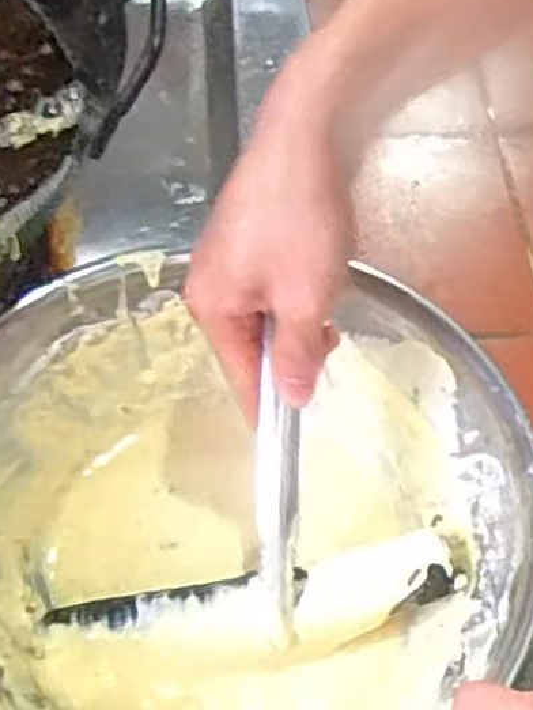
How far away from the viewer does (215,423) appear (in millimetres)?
508

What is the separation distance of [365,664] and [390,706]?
30mm

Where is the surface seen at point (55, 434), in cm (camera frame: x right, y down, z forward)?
(-11.0, 4.2, 49.5)

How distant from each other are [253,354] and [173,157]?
12.98 inches

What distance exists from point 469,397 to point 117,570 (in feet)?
0.641

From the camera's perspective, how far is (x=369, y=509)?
489 mm

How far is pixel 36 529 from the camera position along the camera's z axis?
1.590 ft

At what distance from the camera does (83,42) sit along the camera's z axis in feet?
1.870

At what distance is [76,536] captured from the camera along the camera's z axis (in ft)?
1.575

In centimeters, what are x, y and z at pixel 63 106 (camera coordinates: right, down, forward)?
(-11.8, -14.5, 55.8)

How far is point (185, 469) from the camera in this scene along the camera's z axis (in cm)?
49.9

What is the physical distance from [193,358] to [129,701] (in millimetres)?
184

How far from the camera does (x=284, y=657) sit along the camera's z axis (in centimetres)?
42.5

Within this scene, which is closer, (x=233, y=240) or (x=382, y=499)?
(x=233, y=240)

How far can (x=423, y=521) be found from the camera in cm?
46.5

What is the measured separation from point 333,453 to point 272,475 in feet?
0.310

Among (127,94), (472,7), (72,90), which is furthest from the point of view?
(72,90)

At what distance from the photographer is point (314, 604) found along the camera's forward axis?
41.2 centimetres

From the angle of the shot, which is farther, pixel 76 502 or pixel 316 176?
pixel 76 502

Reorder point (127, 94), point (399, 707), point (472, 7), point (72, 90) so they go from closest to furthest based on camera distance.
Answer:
1. point (472, 7)
2. point (399, 707)
3. point (127, 94)
4. point (72, 90)

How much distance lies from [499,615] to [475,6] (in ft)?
0.794

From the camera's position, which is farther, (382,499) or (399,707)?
(382,499)

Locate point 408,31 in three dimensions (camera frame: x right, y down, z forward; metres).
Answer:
(0.051, -0.115, 0.332)
